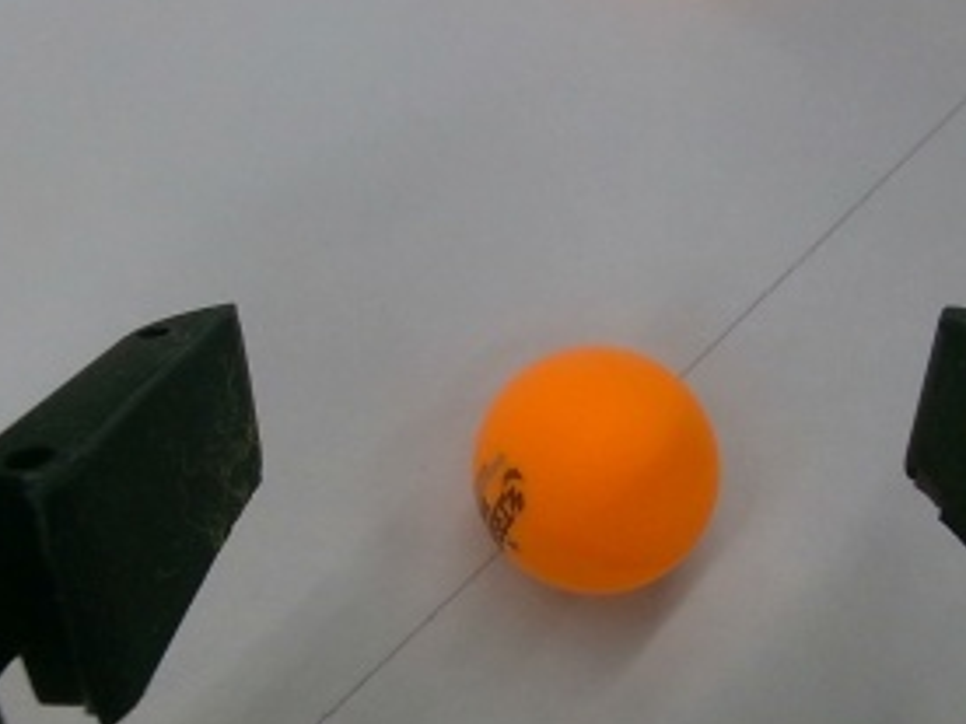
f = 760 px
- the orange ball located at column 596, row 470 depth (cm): 10.5
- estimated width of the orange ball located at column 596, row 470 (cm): 3.6
